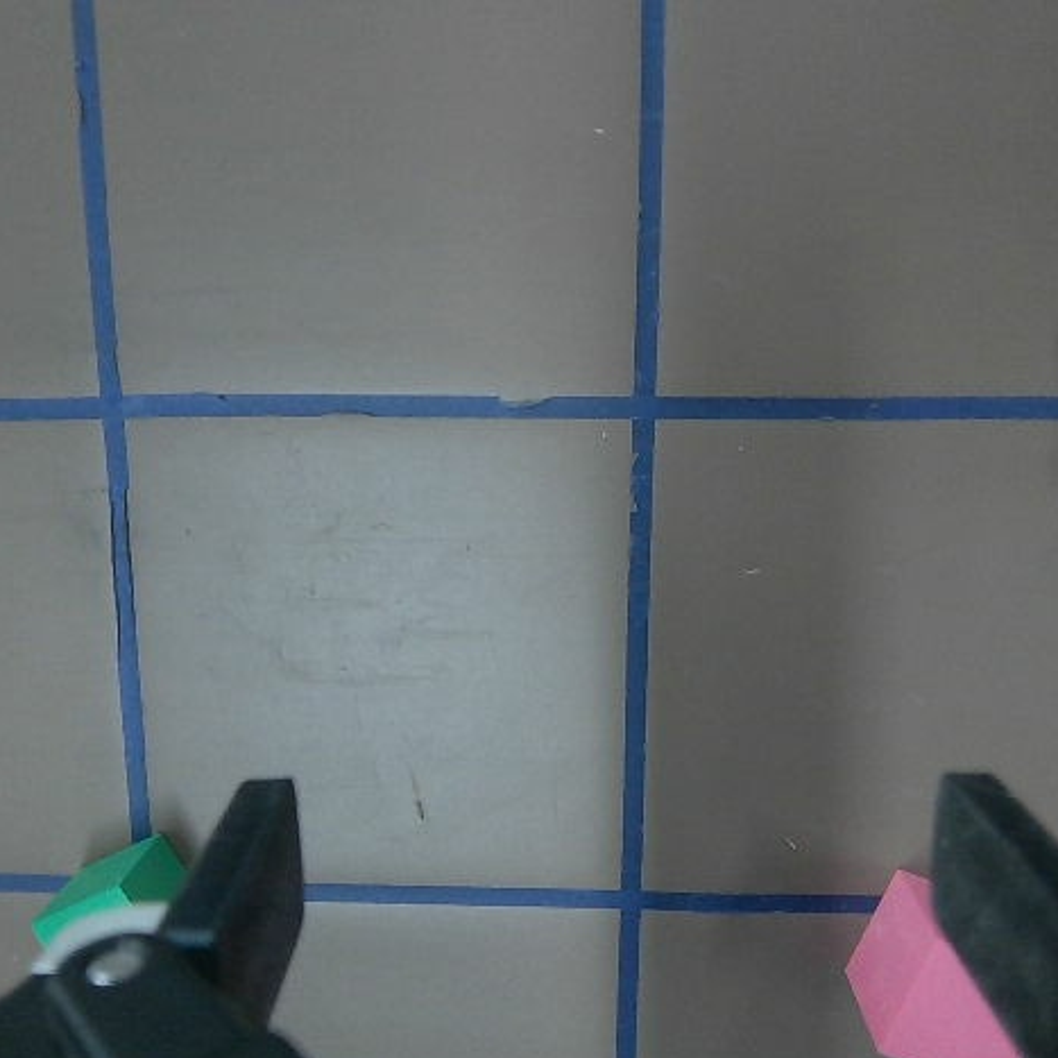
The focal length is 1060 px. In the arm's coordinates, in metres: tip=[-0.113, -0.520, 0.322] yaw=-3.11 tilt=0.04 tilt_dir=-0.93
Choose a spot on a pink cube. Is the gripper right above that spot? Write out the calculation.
Pink cube: at (932, 1020)
Spot straight below the gripper: (599, 504)
Offset right in the image ≈ 0.138 m
Offset up in the image ≈ -0.212 m
Image right, in the arm's axes = (cos(yaw), sin(yaw)) = (cos(-3.11), sin(-3.11)) = (-1.000, -0.032)
Image up, in the arm's axes = (-sin(yaw), cos(yaw)) = (0.032, -1.000)
Move = offset right × image right + offset up × image up = 0.138 × (-1.000, -0.032) + (-0.212) × (0.032, -1.000) = (-0.145, 0.208) m
Target = tip + move = (-0.113, -0.520) + (-0.145, 0.208) = (-0.258, -0.312) m
Distance to move = √((-0.145)² + 0.208²) = 0.254 m
Lined up (within 0.02 m)? 0.254 ≥ 0.02, so no
